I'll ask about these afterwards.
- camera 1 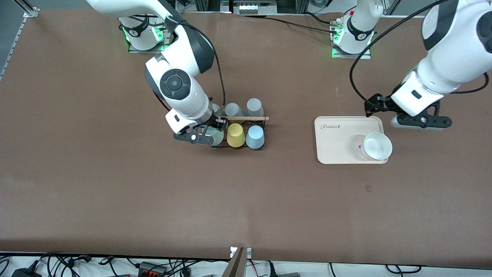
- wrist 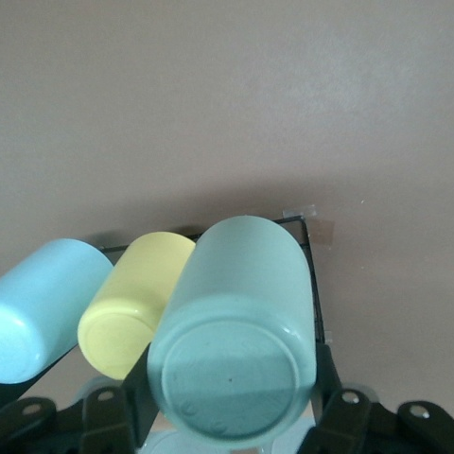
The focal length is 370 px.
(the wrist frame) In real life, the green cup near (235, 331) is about 9 cm long.
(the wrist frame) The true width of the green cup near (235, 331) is 5 cm.
